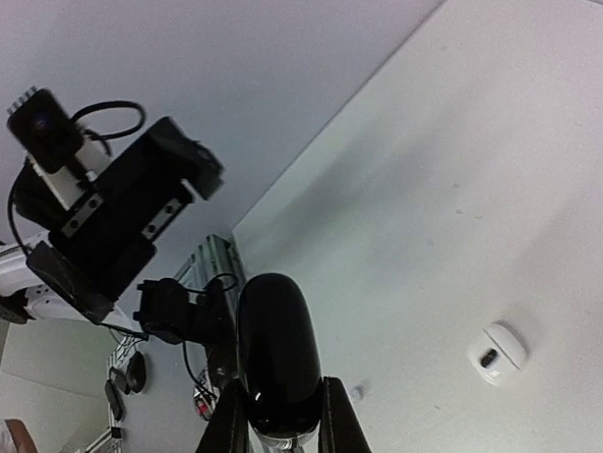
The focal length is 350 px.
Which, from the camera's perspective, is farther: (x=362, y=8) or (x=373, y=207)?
(x=362, y=8)

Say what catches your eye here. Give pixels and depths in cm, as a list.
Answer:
- black charging case (278, 348): 8.4 cm

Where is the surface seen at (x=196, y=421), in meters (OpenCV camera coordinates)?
(-0.177, 0.338, 0.521)

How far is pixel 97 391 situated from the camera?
1.455 meters

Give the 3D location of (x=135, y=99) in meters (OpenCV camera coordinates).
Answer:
(-0.254, -0.196, 0.473)

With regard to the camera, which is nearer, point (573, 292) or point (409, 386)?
point (573, 292)

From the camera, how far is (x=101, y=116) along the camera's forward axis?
0.468 metres

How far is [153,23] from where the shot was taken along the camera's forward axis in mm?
413

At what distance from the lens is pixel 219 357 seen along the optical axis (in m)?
0.518

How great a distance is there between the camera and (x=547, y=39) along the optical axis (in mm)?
350

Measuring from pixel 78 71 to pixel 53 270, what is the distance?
15.78 inches

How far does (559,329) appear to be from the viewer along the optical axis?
0.249 metres

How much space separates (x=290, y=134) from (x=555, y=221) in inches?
17.65

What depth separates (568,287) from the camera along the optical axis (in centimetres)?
25.7

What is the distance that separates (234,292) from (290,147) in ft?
0.910

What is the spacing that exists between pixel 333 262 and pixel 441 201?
0.168 meters

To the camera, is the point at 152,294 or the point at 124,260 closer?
the point at 124,260

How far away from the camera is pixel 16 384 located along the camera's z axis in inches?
48.35
